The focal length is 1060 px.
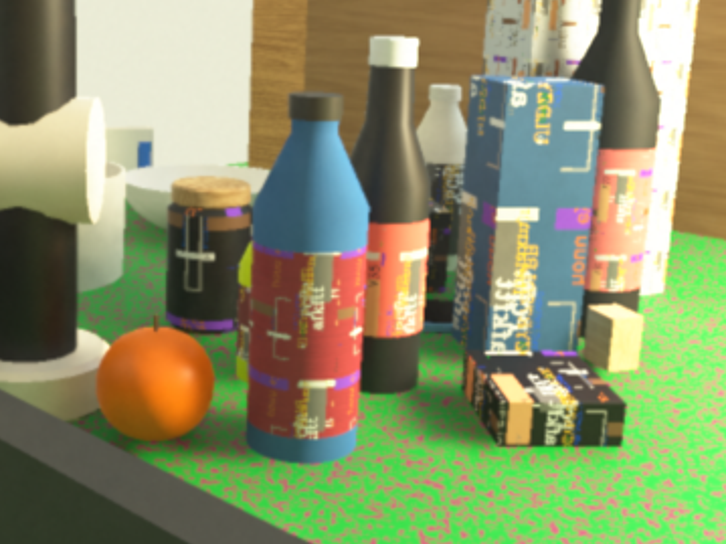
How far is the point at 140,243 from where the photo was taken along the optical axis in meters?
1.08

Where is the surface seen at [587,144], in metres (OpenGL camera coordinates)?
(0.156, 0.089, -0.751)

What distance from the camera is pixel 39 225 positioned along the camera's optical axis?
606mm

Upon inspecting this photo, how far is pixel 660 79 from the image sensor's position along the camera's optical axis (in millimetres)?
936

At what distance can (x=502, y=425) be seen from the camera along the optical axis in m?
0.64

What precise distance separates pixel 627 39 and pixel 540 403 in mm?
325

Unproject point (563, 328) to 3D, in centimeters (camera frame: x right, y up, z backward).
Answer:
(14.4, -4.0, -78.4)

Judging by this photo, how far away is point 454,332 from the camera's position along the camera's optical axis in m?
0.83

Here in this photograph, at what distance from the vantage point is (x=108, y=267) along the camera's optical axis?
920mm

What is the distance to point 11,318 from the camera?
24.27 inches

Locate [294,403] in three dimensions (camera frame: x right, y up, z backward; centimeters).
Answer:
(-3.8, -7.2, -58.9)

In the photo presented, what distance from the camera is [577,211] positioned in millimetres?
763

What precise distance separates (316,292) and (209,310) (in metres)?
0.24

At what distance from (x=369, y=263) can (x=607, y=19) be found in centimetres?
29.2

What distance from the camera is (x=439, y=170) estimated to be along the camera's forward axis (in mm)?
1012
